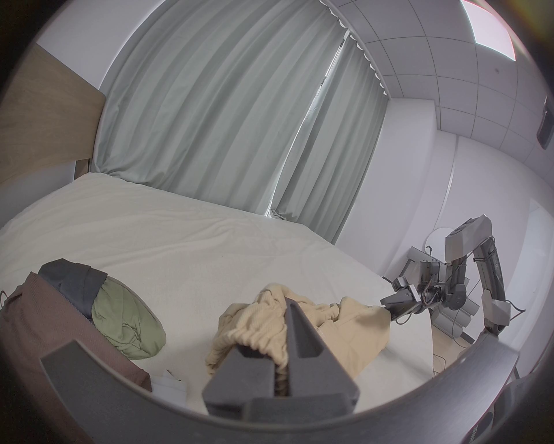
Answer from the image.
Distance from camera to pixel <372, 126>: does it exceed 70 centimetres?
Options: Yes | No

Yes

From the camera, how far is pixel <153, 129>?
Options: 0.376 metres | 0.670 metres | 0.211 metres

0.670 metres

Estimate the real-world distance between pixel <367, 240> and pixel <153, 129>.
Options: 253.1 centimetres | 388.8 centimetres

253.1 centimetres

